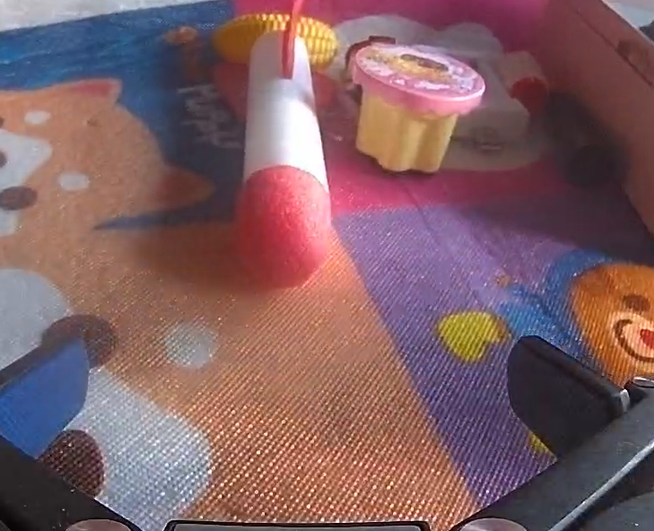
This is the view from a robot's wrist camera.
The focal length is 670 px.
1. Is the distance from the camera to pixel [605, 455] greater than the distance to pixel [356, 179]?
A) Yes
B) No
B
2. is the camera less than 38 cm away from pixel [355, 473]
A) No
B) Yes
B
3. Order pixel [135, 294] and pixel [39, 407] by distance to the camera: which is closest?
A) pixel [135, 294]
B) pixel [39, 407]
B
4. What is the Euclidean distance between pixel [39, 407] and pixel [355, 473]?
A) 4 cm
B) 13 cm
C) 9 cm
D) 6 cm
C
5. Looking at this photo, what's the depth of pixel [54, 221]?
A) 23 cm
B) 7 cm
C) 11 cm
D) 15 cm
A
